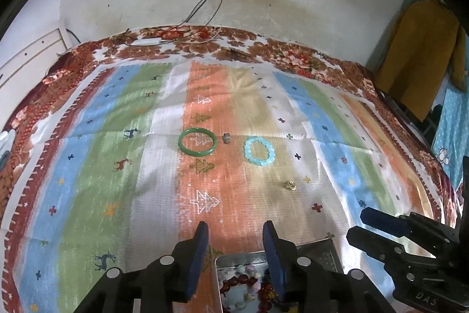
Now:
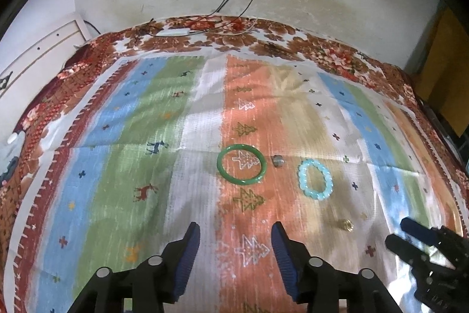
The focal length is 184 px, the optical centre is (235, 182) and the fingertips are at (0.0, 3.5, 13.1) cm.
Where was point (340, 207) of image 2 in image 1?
[282, 172]
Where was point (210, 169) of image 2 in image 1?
[172, 146]
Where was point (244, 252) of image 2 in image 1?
[198, 203]
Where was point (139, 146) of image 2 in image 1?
[117, 133]
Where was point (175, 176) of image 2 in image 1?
[145, 151]
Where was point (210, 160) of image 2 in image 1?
[173, 140]
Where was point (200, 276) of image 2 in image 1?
[162, 221]
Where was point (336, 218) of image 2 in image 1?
[279, 179]
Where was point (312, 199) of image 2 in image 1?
[256, 165]
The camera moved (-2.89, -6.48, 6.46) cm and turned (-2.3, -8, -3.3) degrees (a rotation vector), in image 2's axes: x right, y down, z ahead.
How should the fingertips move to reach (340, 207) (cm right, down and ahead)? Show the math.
Same point in image 1: (282, 172)
Lens distortion: too large to triangulate
Estimated depth: about 25.0 cm
Right of the camera: about 16.2 cm
Down from the camera: about 4.0 cm
From the fingertips = (right, down, depth) - fingertips = (16.2, 4.0, 25.0) - (0.0, 3.5, 13.1) = (16.2, 0.5, 11.9) cm
Between the fingers? no
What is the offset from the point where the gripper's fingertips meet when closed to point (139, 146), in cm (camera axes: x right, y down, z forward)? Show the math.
Same point in image 1: (117, 133)
Lens distortion: too large to triangulate
Estimated depth: about 26.6 cm
Right of the camera: about -15.6 cm
Down from the camera: about -5.7 cm
From the fingertips = (right, down, depth) - fingertips = (-15.6, -5.7, 26.6) - (0.0, 3.5, 13.1) = (-15.6, -9.2, 13.5) cm
Between the fingers? no
